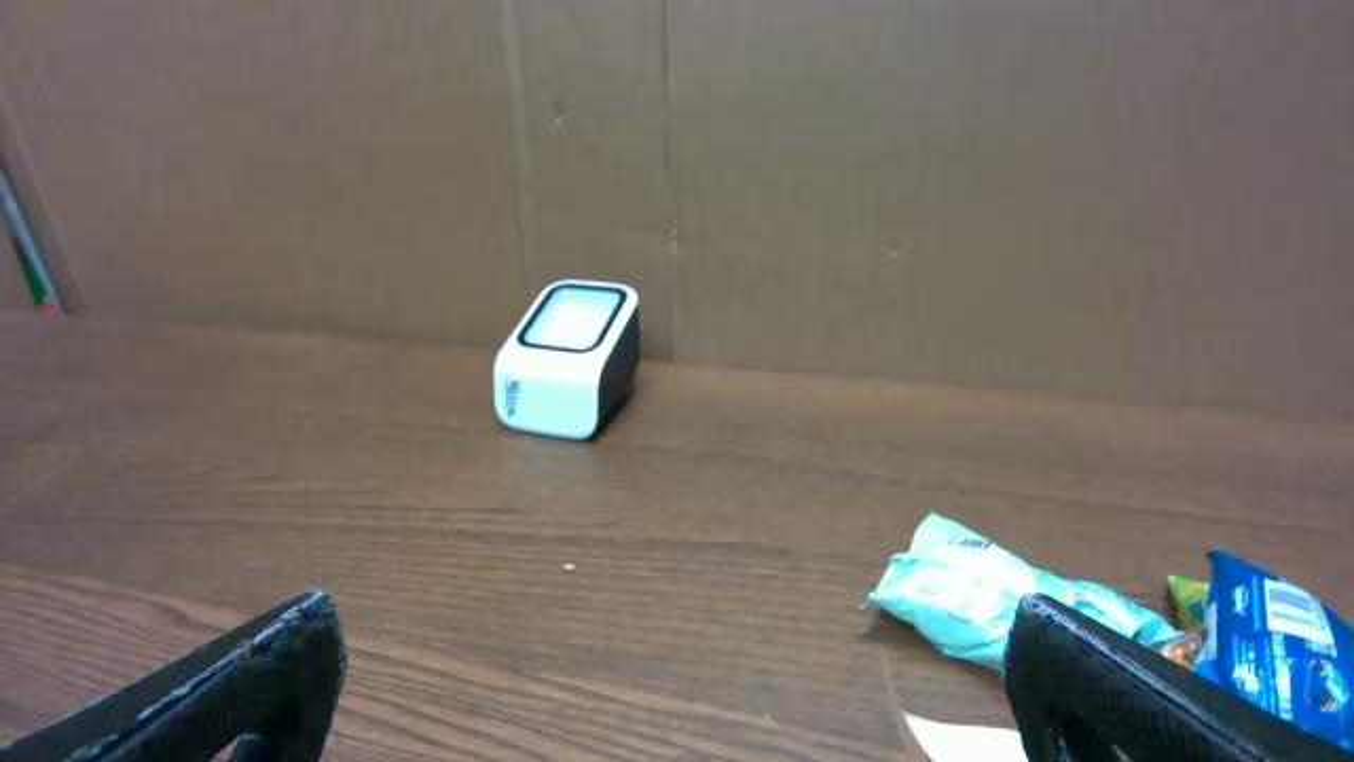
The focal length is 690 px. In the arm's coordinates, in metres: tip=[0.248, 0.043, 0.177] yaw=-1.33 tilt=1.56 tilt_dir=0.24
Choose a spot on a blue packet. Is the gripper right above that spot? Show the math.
Blue packet: pixel (1276, 655)
Where the gripper would land: below the image
Offset right in the image ≈ 0.207 m
Offset up in the image ≈ 0.102 m
Image right, in the arm's axes = (cos(yaw), sin(yaw)) = (cos(-1.33), sin(-1.33)) = (0.238, -0.971)
Image up, in the arm's axes = (-sin(yaw), cos(yaw)) = (0.971, 0.238)
Move = offset right · image right + offset up · image up = 0.207 · (0.238, -0.971) + 0.102 · (0.971, 0.238) = (0.148, -0.177) m
Target = tip + move = (0.248, 0.043) + (0.148, -0.177) = (0.396, -0.134) m
Distance to move = √(0.148² + (-0.177)²) = 0.231 m
Lined up (within 0.02 m)? 0.231 ≥ 0.02, so no
